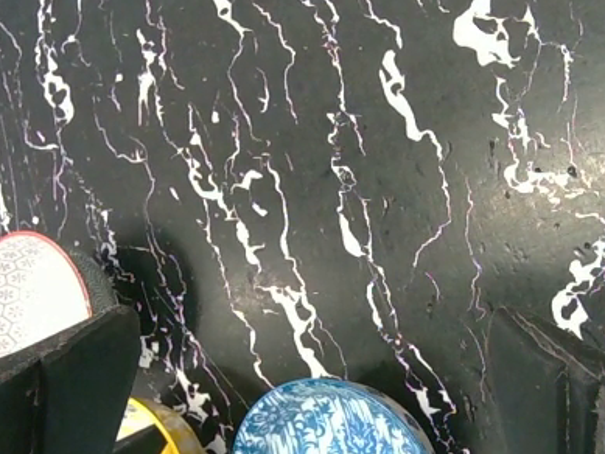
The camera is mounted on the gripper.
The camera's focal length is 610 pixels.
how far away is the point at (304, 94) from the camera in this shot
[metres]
0.364 metres.
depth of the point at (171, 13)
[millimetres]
414 millimetres.
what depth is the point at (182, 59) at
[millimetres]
410 millimetres.
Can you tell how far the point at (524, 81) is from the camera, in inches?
11.8 inches.
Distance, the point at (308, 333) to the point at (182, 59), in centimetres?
19.6 centimetres.
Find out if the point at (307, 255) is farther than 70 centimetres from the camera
No.
